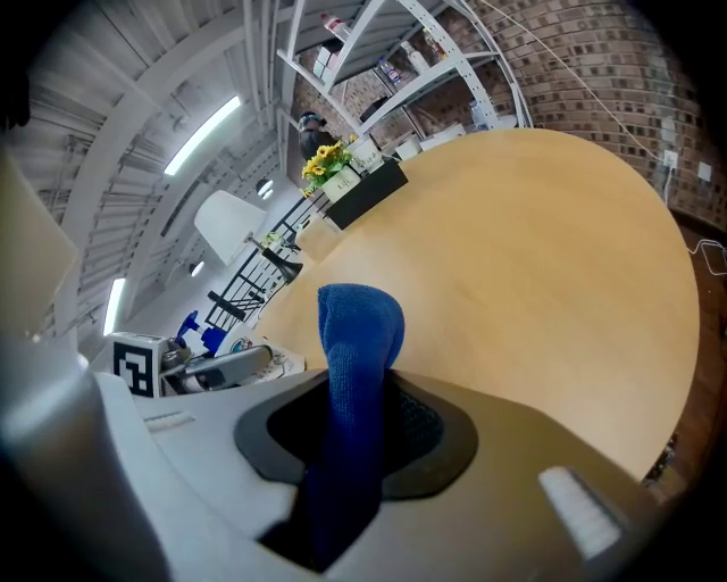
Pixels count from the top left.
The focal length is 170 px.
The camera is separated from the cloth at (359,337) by 92 millimetres.
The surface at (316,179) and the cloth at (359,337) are 588 millimetres apart.
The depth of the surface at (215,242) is 408 millimetres.
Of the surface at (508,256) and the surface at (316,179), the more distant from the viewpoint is the surface at (316,179).
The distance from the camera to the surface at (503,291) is 124 millimetres.
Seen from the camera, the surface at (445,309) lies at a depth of 155 millimetres.
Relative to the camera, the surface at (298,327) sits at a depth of 330 millimetres.
